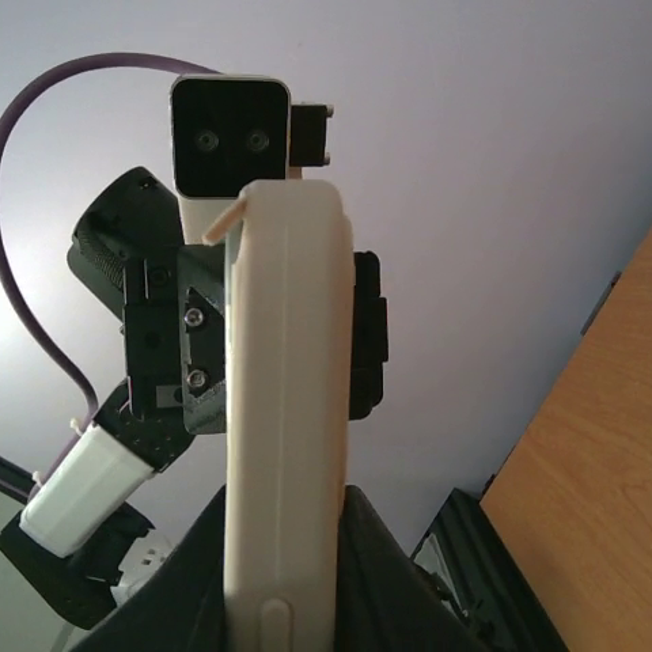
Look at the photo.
The TCP reaches the white case at (290, 275) after a tool-frame translation of 0 cm to the left, 5 cm up and 1 cm back.
